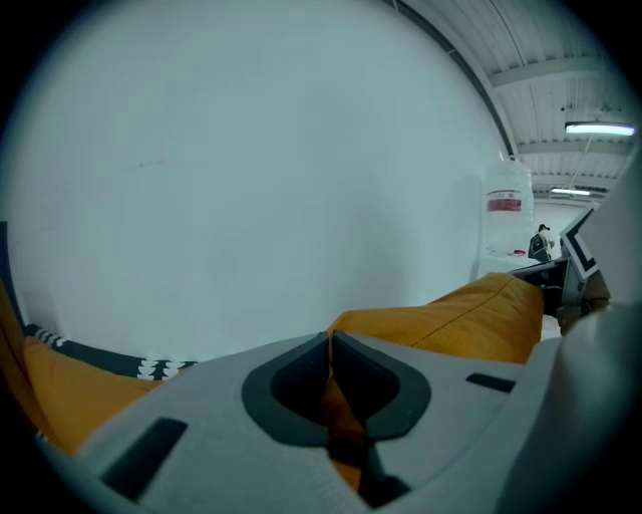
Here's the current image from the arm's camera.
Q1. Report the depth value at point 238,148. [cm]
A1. Approximately 19.6 cm.

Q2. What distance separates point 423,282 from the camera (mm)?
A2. Roughly 426 mm.

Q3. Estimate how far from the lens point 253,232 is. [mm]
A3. Roughly 230 mm from the viewpoint.

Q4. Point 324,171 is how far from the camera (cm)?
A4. The camera is 25.8 cm from point 324,171.

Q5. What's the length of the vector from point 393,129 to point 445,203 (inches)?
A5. Looks like 12.0 in.

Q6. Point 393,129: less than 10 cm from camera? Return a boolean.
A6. false

